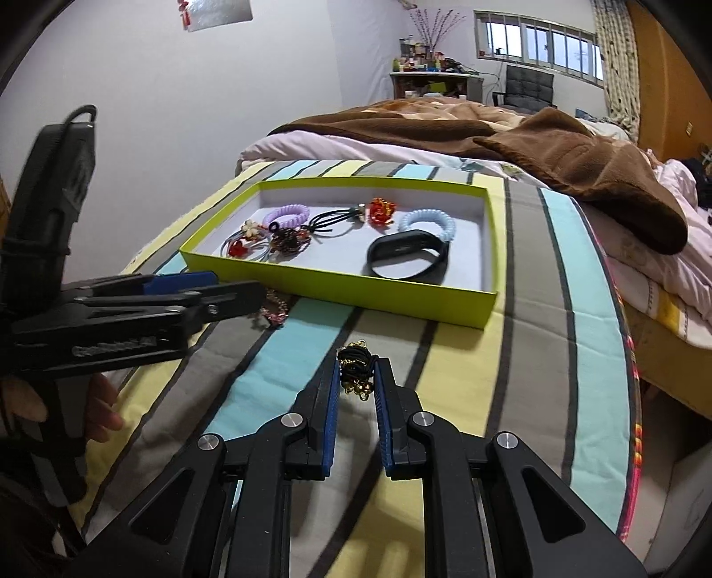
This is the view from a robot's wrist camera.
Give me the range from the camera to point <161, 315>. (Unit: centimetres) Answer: 8.0
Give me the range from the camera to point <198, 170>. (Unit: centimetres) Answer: 109.1
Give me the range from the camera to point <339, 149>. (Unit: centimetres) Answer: 58.5
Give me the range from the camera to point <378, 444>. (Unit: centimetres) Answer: 12.5
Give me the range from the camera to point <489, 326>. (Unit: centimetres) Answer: 16.5
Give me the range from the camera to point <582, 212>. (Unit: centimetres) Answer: 24.0
